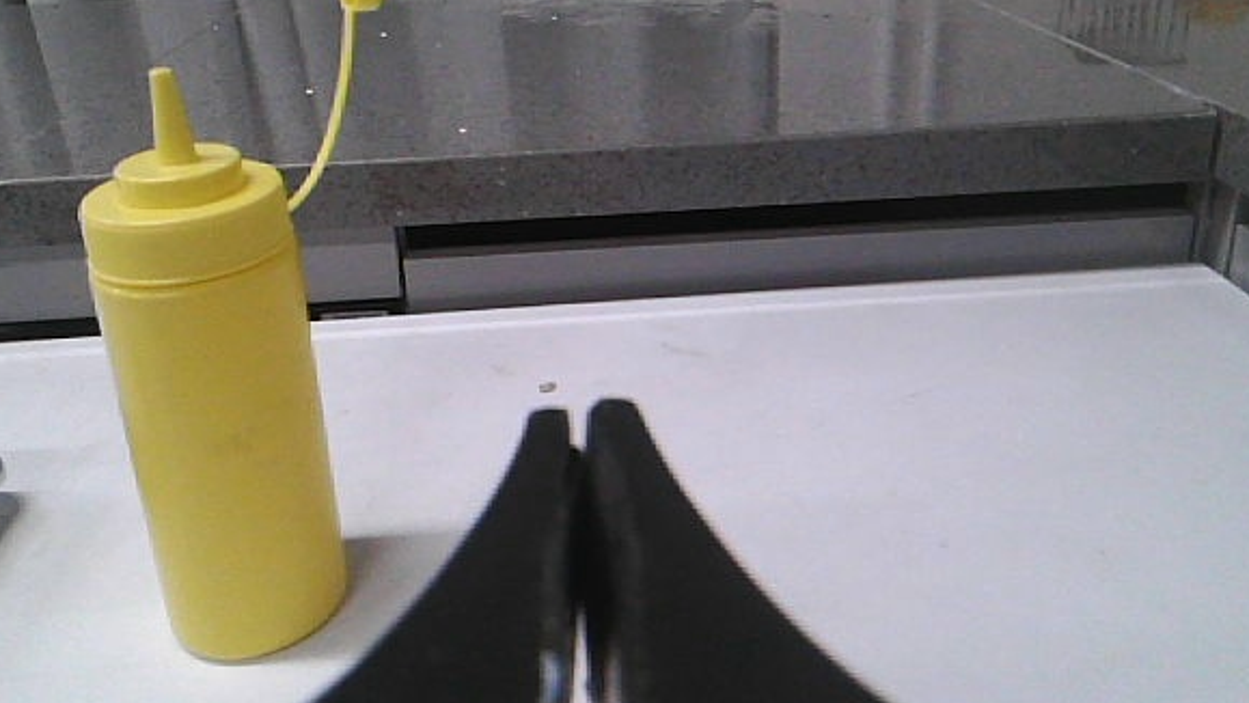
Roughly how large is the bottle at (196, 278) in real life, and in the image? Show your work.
True size ≈ 20.0 cm
Opposite edges: (161, 70), (261, 655)
Apparent size = √((261 - 161)² + (655 - 70)²) = 593 px
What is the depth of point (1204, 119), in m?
0.579
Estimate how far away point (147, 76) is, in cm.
79.6
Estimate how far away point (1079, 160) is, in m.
0.585
